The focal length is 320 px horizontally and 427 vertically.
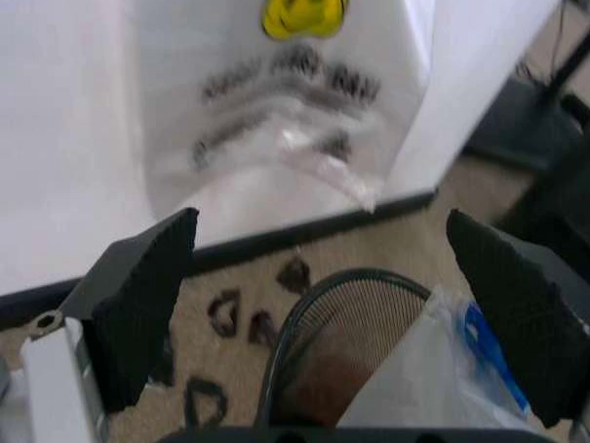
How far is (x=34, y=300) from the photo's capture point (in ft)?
1.289

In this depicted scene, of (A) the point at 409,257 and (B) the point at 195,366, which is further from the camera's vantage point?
(A) the point at 409,257

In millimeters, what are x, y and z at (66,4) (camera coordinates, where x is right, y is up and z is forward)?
(-166, 118, 227)

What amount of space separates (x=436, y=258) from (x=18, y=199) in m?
0.718

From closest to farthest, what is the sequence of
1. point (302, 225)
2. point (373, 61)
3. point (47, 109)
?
1. point (47, 109)
2. point (373, 61)
3. point (302, 225)

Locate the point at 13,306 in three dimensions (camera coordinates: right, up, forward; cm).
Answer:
(-34.5, -7.8, 38.5)

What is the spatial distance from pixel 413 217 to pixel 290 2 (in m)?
0.565

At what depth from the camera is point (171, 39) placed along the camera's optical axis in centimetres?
22.6

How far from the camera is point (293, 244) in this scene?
0.593 meters

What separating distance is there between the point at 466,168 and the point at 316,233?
0.582 meters

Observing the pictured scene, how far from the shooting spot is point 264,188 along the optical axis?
1.566 feet

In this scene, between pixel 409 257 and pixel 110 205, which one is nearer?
pixel 110 205

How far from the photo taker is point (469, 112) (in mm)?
640

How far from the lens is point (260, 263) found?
55.6cm

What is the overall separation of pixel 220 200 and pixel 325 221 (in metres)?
0.238

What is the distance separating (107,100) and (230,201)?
0.201 metres

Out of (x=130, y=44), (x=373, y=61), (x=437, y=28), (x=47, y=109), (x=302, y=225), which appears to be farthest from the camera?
(x=302, y=225)

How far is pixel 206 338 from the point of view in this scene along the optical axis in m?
0.471

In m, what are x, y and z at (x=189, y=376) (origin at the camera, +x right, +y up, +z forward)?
(-0.147, -0.161, 0.441)

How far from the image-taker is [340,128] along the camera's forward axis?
1.253 feet

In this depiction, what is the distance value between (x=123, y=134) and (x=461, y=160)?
0.926m

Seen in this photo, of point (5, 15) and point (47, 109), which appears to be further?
point (47, 109)

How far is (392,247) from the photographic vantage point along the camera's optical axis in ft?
2.238
